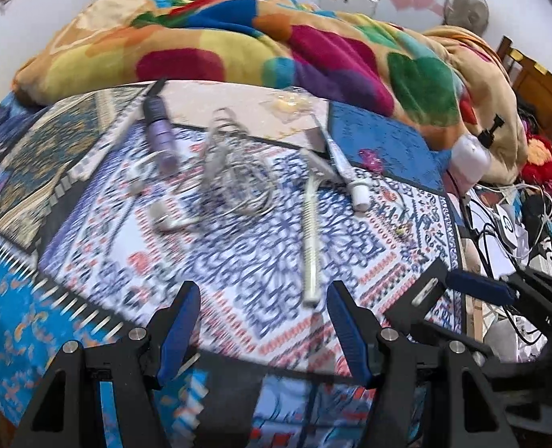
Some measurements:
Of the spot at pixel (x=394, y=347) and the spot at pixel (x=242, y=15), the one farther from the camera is the spot at pixel (x=242, y=15).
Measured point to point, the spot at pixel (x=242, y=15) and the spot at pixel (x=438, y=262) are 17.3 in apart.
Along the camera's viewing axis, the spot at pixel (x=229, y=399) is 4.1 in out.
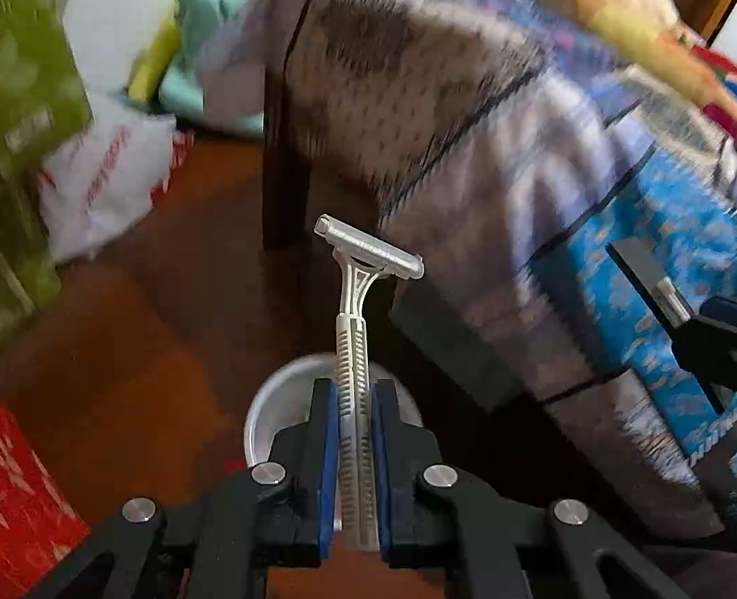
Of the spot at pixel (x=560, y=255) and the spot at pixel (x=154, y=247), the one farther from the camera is the spot at pixel (x=154, y=247).
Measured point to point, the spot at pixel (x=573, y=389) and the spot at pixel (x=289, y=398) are 12.2 in apart.
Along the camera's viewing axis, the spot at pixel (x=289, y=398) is 18.8 in out.
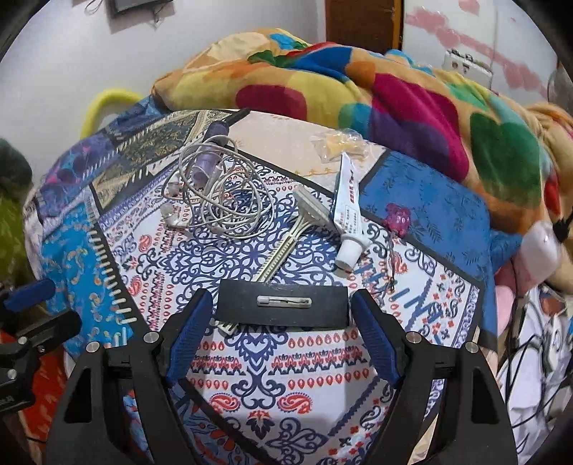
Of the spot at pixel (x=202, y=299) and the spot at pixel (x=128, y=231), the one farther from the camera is the spot at pixel (x=128, y=231).
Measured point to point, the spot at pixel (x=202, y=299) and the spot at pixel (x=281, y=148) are 6.8 in apart.
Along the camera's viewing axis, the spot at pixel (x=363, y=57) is 10.3 in out.
